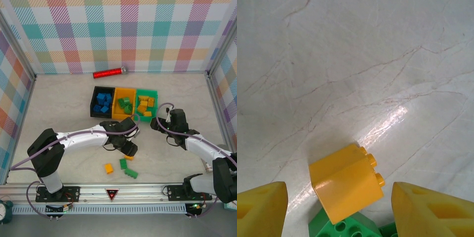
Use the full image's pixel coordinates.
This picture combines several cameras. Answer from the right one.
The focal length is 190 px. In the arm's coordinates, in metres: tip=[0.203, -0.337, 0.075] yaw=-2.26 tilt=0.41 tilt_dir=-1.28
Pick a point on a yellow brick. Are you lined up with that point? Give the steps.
Yellow brick: at (346, 182)
Spot straight below the gripper: (328, 168)
Gap right in the image ≈ 0.010 m
Gap up in the image ≈ -0.007 m
Image right, in the arm's axes = (cos(yaw), sin(yaw)) = (cos(-2.26), sin(-2.26)) = (-0.636, -0.772)
Image up, in the arm's axes = (-sin(yaw), cos(yaw)) = (0.772, -0.636)
Move = gap right × image right + gap up × image up = 0.010 × (-0.636, -0.772) + (-0.007) × (0.772, -0.636) = (-0.012, -0.003) m
New position = tip + move = (0.203, -0.337) + (-0.012, -0.003) = (0.191, -0.340) m
Distance to move = √((-0.012)² + (-0.003)²) = 0.012 m
Lined up (within 0.02 m)? 0.012 < 0.02, so yes
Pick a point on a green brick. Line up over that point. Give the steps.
Green brick: at (341, 227)
Spot straight below the gripper: (328, 168)
Gap right in the image ≈ 0.011 m
Gap up in the image ≈ -0.049 m
Image right, in the arm's axes = (cos(yaw), sin(yaw)) = (cos(-2.26), sin(-2.26)) = (-0.636, -0.772)
Image up, in the arm's axes = (-sin(yaw), cos(yaw)) = (0.772, -0.636)
Move = gap right × image right + gap up × image up = 0.011 × (-0.636, -0.772) + (-0.049) × (0.772, -0.636) = (-0.045, 0.023) m
New position = tip + move = (0.203, -0.337) + (-0.045, 0.023) = (0.158, -0.314) m
Distance to move = √((-0.045)² + 0.023²) = 0.051 m
Lined up before moving (within 0.02 m)? 0.051 ≥ 0.02, so no
